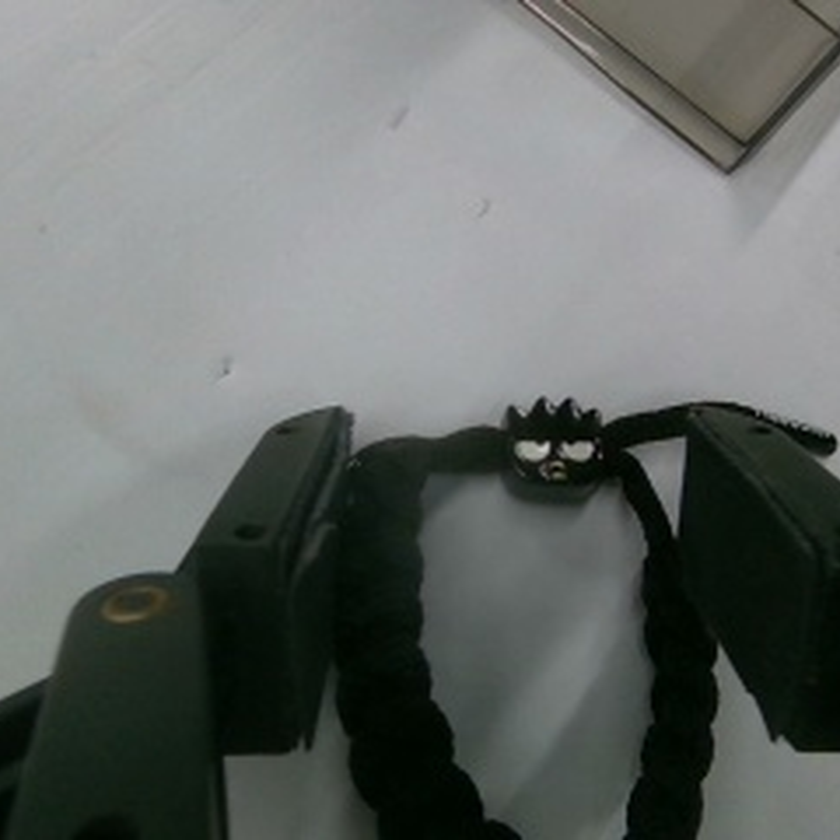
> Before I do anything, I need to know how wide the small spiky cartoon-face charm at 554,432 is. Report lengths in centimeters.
Probably around 1.3 cm.
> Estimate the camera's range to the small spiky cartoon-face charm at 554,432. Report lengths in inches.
The camera is 4.3 in from the small spiky cartoon-face charm at 554,432.
